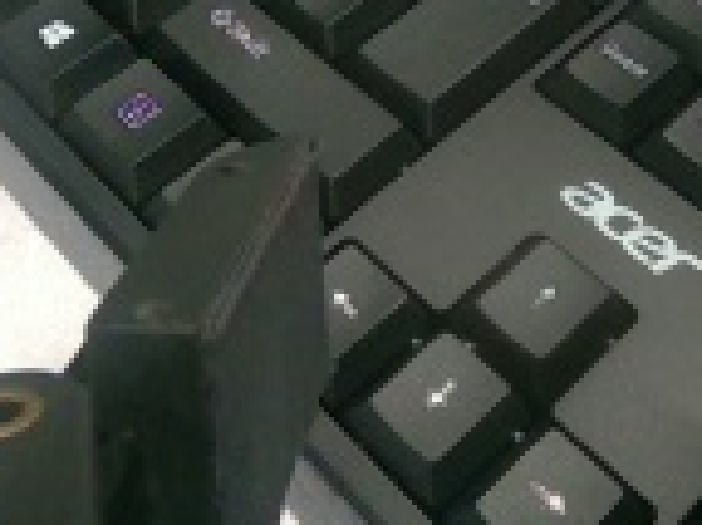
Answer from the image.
Prompt: Depth estimate for the spot at [468, 488], please.
Response: 13.4 centimeters

Prompt: Depth estimate for the spot at [463, 66], please.
Response: 16.2 centimeters

Prompt: Depth estimate for the spot at [135, 468], please.
Response: 7.3 centimeters

Prompt: Depth estimate for the spot at [223, 80], please.
Response: 16.8 centimeters

Prompt: Depth estimate for the spot at [218, 277], please.
Response: 7.6 centimeters

Prompt: Depth estimate for the spot at [277, 306], please.
Response: 8.3 centimeters

Prompt: How far is the spot at [81, 233] from me, looking through this camera?
Response: 17.4 centimeters

Prompt: Tell me the distance between the spot at [277, 306] and the spot at [223, 80].
Response: 9.2 centimeters

